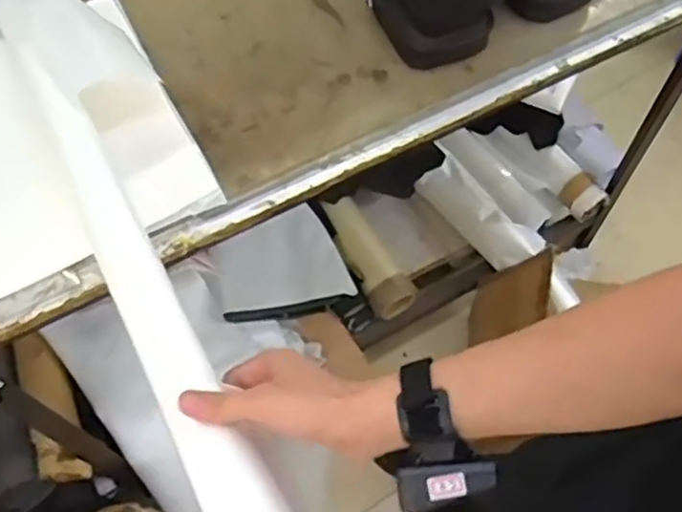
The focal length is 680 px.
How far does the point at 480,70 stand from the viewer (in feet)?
2.999

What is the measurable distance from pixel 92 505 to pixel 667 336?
4.152 feet

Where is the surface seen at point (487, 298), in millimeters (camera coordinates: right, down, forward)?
(316, 92, 1444)

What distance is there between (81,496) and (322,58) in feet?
3.333

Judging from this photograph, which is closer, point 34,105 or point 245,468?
point 245,468

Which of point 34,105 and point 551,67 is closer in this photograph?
point 34,105

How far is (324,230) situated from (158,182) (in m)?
0.656

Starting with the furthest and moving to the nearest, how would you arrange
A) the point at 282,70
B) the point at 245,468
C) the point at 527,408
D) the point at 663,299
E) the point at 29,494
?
1. the point at 29,494
2. the point at 282,70
3. the point at 245,468
4. the point at 527,408
5. the point at 663,299

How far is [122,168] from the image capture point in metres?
0.785

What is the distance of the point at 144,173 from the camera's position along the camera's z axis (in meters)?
0.796

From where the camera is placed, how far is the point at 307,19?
0.958m

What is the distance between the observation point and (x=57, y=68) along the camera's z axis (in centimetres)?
83.4

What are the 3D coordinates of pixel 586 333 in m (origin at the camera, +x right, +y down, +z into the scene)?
(0.153, 0.049, 0.415)

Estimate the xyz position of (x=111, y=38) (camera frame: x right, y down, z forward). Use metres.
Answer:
(-0.291, -0.276, 0.875)

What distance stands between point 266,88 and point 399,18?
0.196 meters

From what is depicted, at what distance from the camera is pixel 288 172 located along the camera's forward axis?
0.829 meters

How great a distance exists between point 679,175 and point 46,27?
1702 mm

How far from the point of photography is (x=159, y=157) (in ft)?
2.659

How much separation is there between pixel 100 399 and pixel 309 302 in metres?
0.429

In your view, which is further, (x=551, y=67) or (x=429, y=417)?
(x=551, y=67)

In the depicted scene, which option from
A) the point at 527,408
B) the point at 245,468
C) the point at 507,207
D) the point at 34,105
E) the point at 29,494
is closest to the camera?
the point at 527,408

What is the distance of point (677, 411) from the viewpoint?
1.340ft

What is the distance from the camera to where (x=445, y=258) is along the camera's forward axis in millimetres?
1542
